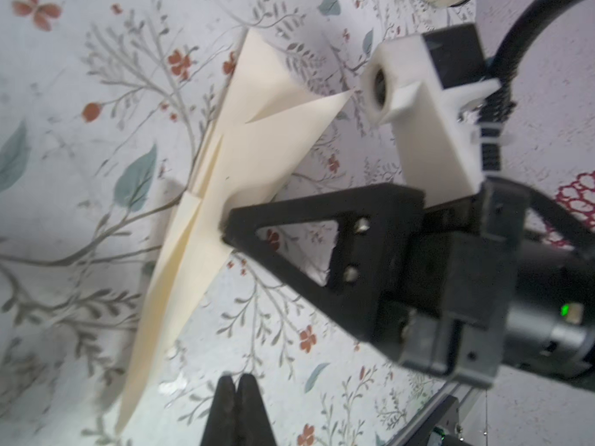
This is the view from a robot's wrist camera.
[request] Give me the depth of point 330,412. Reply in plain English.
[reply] The scene depth at point 330,412 is 0.230 m.
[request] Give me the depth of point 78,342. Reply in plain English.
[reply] The scene depth at point 78,342 is 0.097 m.
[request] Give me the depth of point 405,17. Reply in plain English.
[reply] The scene depth at point 405,17 is 0.350 m.
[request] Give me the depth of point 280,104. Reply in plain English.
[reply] The scene depth at point 280,104 is 0.183 m.
